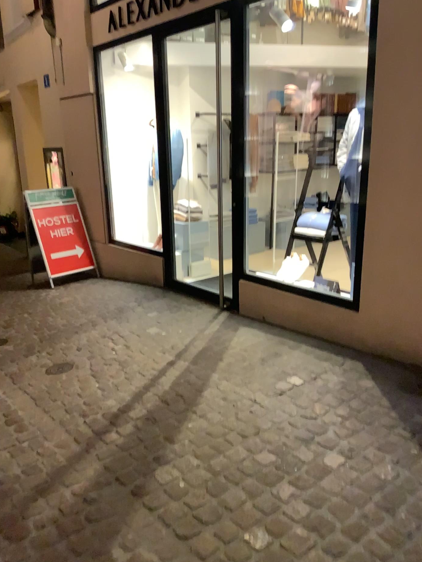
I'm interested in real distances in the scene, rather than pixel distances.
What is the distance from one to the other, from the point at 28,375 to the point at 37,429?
0.83 metres

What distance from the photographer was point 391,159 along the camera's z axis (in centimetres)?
292

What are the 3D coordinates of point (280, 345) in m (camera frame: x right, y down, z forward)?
(0.51, 0.48, 3.56)

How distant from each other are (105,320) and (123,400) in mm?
1588

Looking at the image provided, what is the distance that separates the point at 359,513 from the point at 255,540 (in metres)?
0.42

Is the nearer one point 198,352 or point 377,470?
point 377,470

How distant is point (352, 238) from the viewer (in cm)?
375

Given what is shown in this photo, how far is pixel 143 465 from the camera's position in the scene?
2229 millimetres

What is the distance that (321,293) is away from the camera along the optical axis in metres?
3.56

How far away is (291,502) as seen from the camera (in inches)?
76.1

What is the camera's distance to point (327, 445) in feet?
7.51

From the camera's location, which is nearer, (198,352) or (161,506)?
(161,506)

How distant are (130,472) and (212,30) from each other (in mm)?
3287

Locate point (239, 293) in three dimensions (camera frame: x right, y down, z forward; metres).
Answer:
(0.25, 0.11, 4.20)

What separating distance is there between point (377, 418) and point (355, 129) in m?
2.12

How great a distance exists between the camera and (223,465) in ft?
7.19

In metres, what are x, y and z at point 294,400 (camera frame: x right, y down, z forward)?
(0.47, 0.67, 2.74)

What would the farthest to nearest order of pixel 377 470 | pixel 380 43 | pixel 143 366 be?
pixel 143 366 → pixel 380 43 → pixel 377 470

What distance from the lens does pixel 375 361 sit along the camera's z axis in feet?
10.3

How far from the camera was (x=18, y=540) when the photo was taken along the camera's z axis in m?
1.80

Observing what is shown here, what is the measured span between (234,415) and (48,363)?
5.22 feet

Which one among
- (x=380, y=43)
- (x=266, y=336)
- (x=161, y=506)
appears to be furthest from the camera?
(x=266, y=336)
